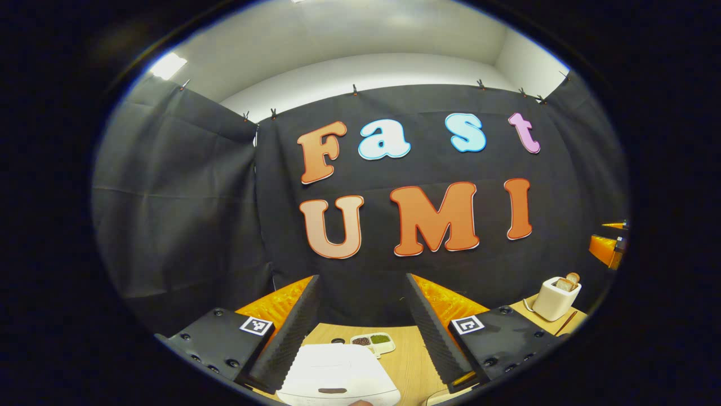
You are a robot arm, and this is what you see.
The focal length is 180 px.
Query: Say the depth of pixel x=283, y=320. I need it in meters. Number only.
Result: 0.075
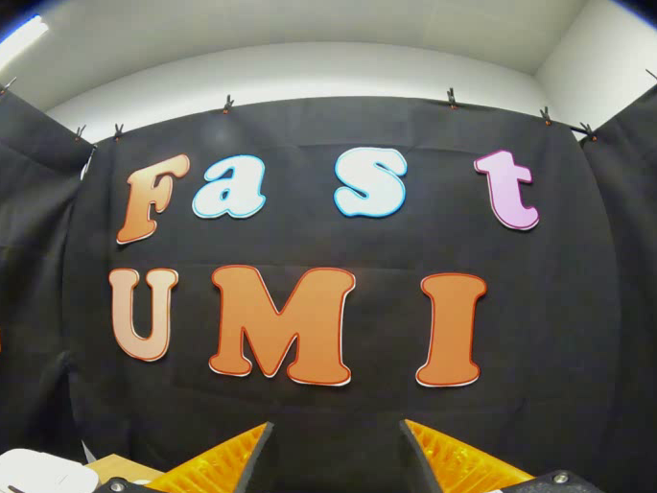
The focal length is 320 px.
Query: Say the depth of pixel x=350, y=197. I need it in meters. Number only.
Result: 0.780
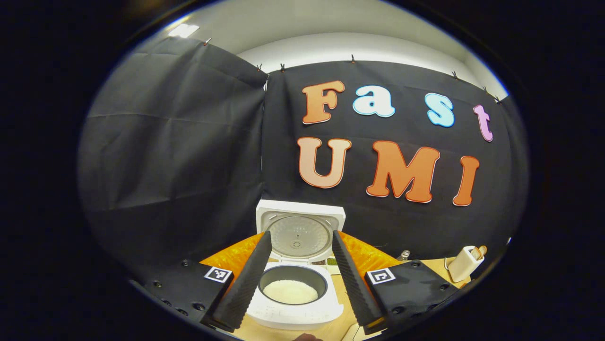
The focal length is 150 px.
Query: Say the depth of the lid at x=298, y=231. I need it in meters. Number only.
Result: 0.392
